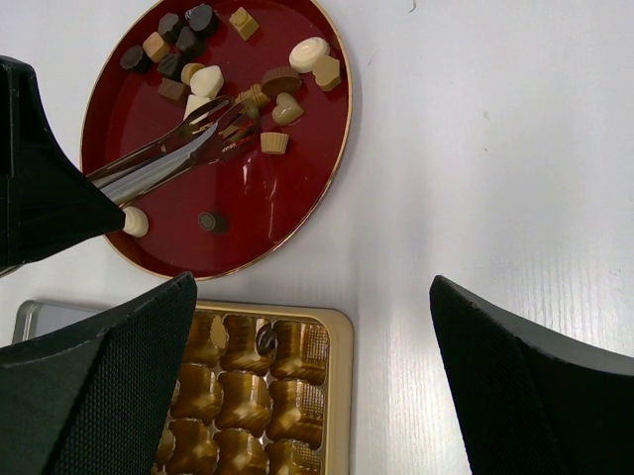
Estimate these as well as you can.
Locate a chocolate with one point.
286,110
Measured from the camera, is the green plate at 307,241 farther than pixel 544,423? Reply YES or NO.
No green plate in view, so I can't say.
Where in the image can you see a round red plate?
297,188
